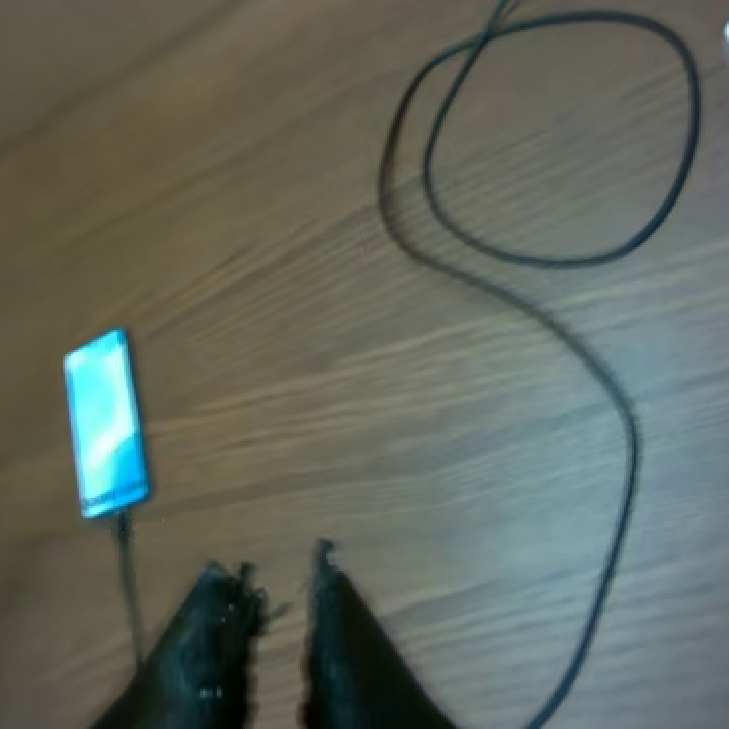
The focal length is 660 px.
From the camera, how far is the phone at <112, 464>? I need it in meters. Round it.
0.56
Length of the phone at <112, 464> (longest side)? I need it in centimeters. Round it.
16
